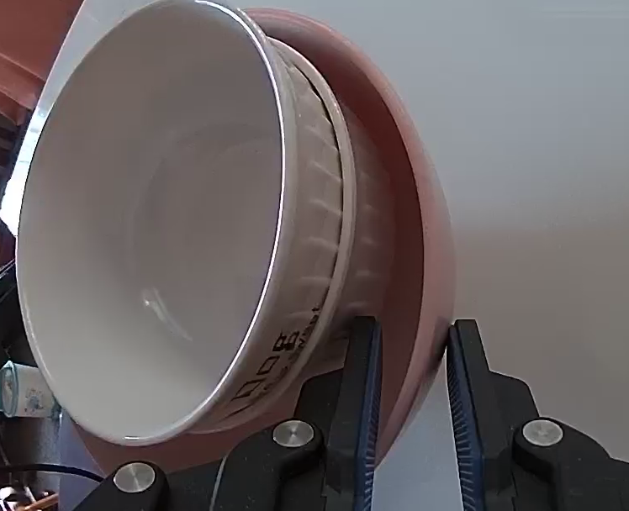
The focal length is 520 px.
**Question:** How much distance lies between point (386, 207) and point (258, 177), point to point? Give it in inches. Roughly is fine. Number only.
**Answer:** 2

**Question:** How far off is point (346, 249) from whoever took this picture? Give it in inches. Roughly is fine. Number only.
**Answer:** 4

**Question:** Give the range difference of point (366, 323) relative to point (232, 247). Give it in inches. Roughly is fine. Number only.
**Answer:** -2

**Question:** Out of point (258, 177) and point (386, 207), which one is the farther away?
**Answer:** point (258, 177)

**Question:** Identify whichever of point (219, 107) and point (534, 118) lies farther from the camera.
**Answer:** point (534, 118)

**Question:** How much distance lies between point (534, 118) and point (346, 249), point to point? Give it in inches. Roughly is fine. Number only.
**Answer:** 4

